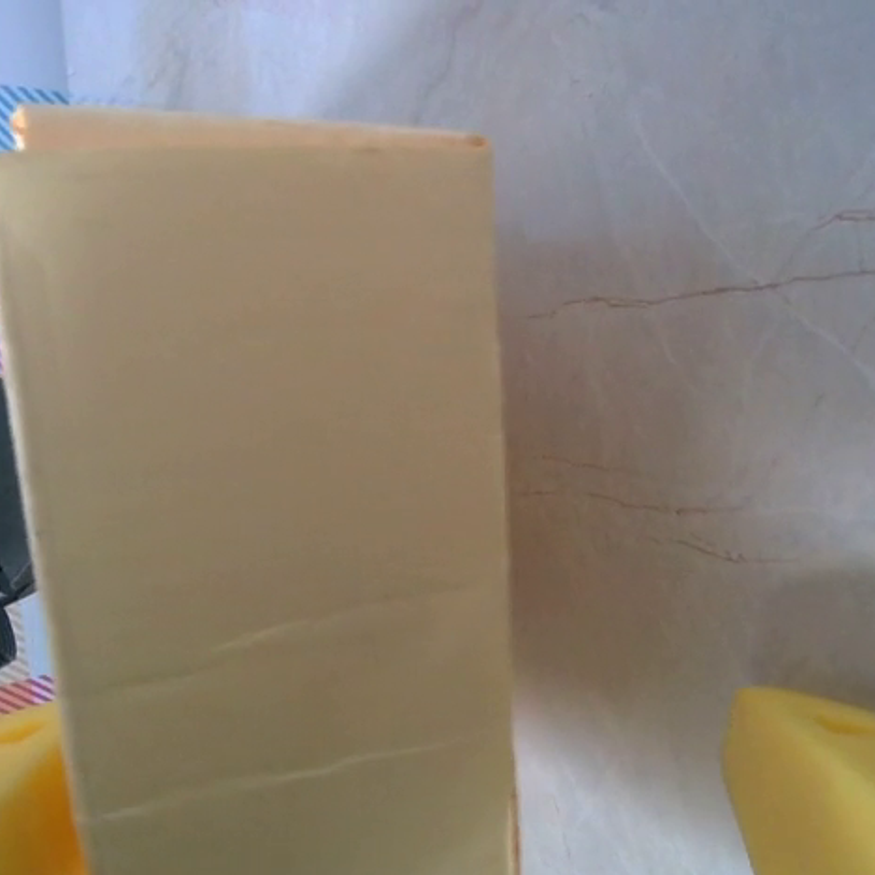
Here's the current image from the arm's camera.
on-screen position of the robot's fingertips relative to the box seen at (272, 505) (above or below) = below
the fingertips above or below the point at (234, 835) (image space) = above
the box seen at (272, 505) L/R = left
